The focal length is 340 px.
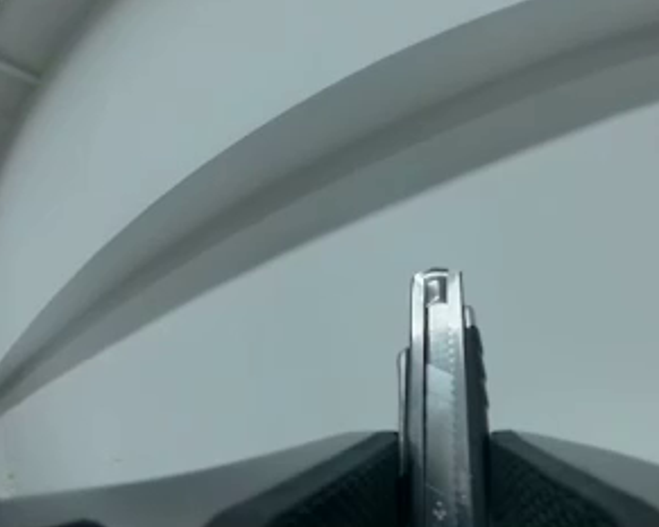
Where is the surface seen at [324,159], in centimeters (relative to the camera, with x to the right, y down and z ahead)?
(-1.4, -20.9, 68.8)

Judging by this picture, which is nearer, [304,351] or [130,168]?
[304,351]

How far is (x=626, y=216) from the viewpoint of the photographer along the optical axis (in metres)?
0.394

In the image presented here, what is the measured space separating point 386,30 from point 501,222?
36.1cm

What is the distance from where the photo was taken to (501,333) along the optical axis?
1.577 ft

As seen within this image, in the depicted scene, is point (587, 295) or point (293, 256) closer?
point (587, 295)

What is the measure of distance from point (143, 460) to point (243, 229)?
2.420 ft

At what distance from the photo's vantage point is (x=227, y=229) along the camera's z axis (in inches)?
31.87

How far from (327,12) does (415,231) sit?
429 millimetres

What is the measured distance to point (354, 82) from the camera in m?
0.505

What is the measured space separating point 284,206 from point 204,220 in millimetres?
219

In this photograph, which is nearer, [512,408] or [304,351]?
[512,408]

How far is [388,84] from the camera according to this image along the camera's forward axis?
0.518m

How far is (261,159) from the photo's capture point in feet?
2.142

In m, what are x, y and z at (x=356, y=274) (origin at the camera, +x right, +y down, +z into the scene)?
(0.048, 0.020, 0.624)

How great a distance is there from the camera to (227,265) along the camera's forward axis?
31.40 inches

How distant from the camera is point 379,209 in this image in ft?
2.018
